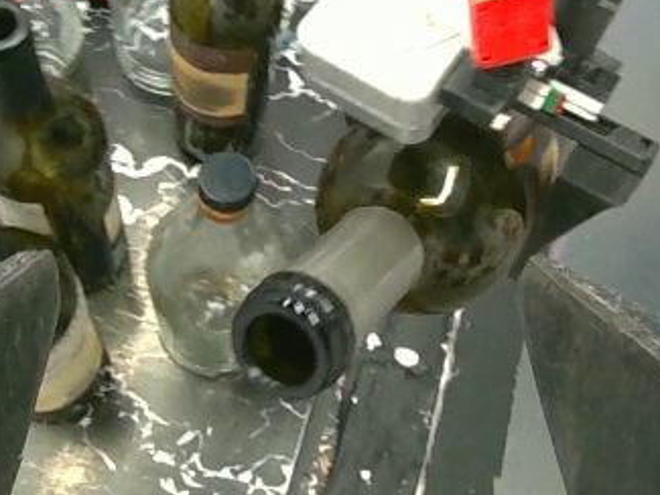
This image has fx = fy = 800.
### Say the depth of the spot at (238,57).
about 49.2 cm

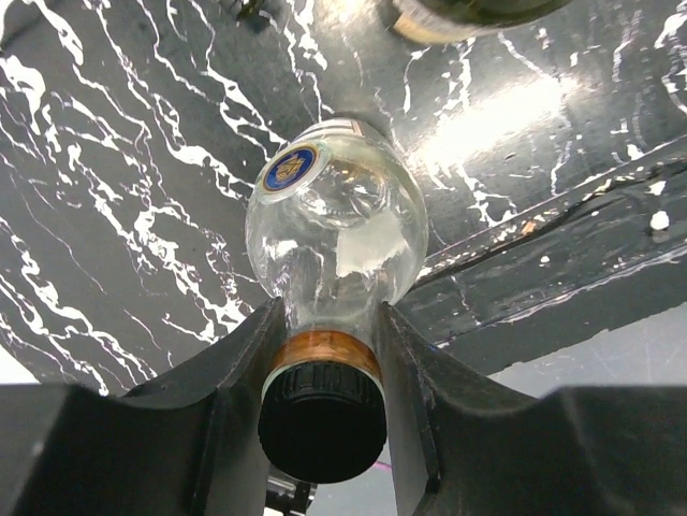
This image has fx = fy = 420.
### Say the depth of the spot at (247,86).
about 31.8 cm

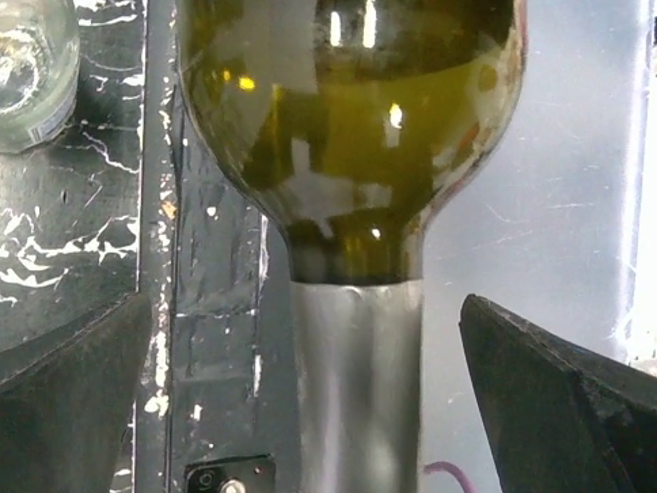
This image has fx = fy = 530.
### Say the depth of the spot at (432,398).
about 48.7 cm

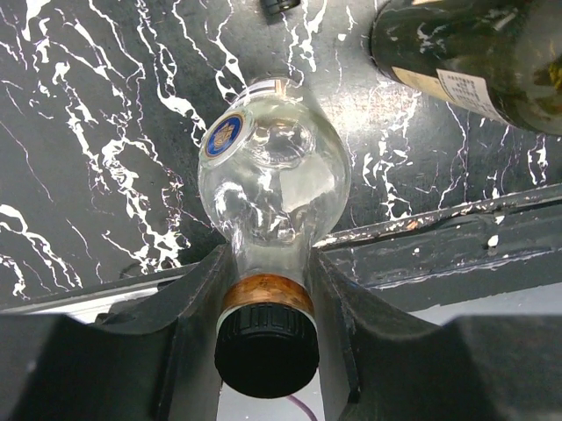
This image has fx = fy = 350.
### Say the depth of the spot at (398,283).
about 42.8 cm

